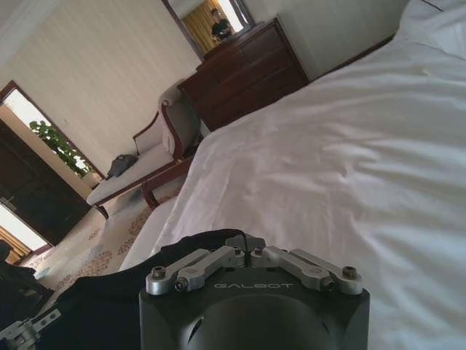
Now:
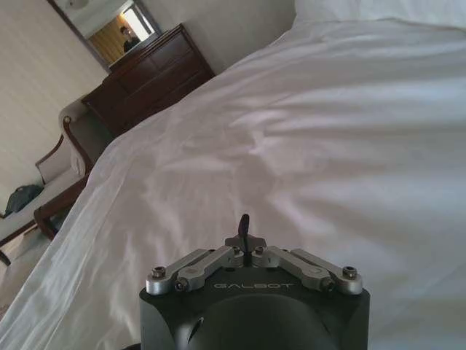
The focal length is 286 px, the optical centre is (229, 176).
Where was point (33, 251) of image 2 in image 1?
[127, 210]
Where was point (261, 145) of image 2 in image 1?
[351, 176]
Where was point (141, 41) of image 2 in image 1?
[234, 30]
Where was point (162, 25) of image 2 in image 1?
[255, 14]
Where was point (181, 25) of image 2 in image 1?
[276, 19]
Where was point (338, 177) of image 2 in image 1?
[415, 224]
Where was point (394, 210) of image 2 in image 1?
[453, 261]
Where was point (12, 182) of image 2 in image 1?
[113, 149]
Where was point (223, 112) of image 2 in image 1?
[318, 133]
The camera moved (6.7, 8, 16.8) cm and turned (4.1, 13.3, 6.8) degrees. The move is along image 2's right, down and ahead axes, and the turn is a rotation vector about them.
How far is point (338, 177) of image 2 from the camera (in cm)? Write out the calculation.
Same point in image 1: (415, 224)
Lens distortion: small
Without the rotation = (415, 224) rotated by (-4.1, -13.3, -6.8) degrees = (338, 222)
Shift in y = 222 - 177 = 45 px
Pixels from centre = 222 - 176 = 46 px
Depth = (focal length * move down - pixels from centre * move ahead) / shift = (286 * 8 - 46 * 16.8) / 45 = (2288 - 772.8) / 45 = 1515.2 / 45 = 33.7 cm
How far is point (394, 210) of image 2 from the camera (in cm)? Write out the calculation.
Same point in image 1: (453, 261)
Lens distortion: small
Without the rotation = (453, 261) rotated by (-4.1, -13.3, -6.8) degrees = (372, 250)
Shift in y = 250 - 210 = 40 px
Pixels from centre = 250 - 176 = 74 px
Depth = (focal length * move down - pixels from centre * move ahead) / shift = (286 * 8 - 74 * 16.8) / 40 = (2288 - 1243.2) / 40 = 1044.8 / 40 = 26.1 cm
